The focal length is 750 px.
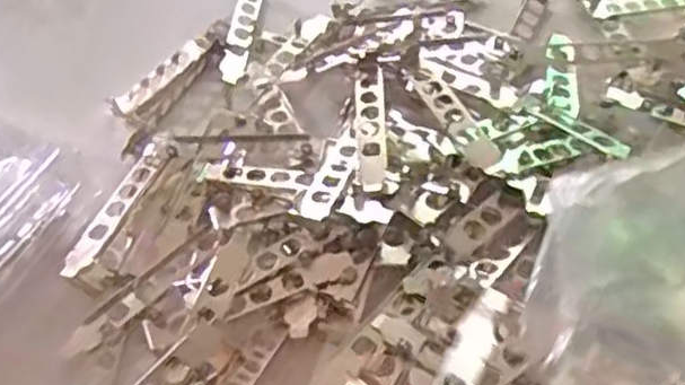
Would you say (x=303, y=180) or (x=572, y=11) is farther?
(x=572, y=11)

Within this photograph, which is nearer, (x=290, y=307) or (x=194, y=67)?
(x=290, y=307)

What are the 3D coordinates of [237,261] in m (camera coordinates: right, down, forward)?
(-0.060, 0.040, 0.426)

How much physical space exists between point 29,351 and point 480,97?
1.041 ft

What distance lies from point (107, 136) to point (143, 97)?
0.04m

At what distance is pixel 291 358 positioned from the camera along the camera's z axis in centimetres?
39.7

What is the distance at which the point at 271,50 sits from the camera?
0.58m

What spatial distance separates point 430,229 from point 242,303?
0.12 m

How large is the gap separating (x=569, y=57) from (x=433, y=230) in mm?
202

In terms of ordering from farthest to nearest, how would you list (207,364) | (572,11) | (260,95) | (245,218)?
(572,11)
(260,95)
(245,218)
(207,364)

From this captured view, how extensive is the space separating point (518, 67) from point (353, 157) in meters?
0.16

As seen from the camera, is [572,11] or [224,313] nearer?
[224,313]

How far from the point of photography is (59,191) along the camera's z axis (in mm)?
442

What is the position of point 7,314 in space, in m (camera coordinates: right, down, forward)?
(-0.186, 0.068, 0.402)

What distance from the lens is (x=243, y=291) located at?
0.41m

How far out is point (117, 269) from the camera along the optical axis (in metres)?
0.44

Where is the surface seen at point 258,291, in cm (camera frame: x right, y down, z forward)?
(-4.7, 5.6, 41.5)

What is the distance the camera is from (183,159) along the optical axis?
48.3 cm

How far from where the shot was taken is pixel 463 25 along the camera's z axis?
56.8cm

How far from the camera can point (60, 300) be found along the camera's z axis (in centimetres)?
41.6

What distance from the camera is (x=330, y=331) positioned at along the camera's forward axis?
15.92 inches

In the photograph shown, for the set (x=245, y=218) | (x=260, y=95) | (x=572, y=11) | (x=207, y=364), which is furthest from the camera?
(x=572, y=11)

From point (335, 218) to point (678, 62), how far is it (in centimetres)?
28.7
